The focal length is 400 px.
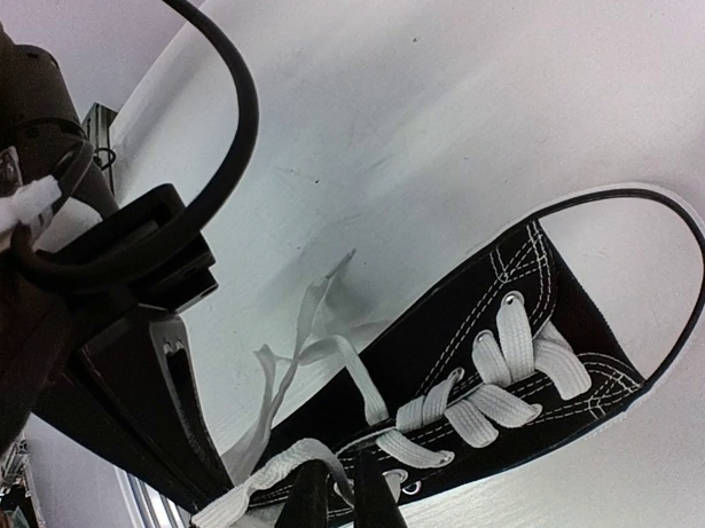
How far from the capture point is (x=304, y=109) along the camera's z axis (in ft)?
0.853

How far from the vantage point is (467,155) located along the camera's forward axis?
191mm

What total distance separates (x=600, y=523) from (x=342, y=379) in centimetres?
13.7

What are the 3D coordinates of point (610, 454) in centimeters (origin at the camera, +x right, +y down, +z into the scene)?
(10.9, 7.9, 12.9)

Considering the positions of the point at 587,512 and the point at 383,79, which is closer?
the point at 587,512

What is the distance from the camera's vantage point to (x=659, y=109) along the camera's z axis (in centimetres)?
14.0

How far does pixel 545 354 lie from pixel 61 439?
1.869 ft

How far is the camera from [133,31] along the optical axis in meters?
0.409

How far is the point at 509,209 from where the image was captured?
0.175 metres

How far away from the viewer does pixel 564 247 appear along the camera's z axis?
124 mm

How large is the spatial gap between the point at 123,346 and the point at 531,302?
129 millimetres

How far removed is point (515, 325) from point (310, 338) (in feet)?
0.422

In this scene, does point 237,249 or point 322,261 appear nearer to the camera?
point 322,261

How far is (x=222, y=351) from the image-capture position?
258 millimetres

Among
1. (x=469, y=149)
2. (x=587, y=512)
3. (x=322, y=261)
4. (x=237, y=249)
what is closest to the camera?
(x=587, y=512)

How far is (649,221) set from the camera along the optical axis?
108 millimetres

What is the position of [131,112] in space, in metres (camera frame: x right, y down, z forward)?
(-0.293, -0.203, 0.444)

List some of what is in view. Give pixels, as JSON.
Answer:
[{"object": "exposed black cable", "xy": [247, 112]}]
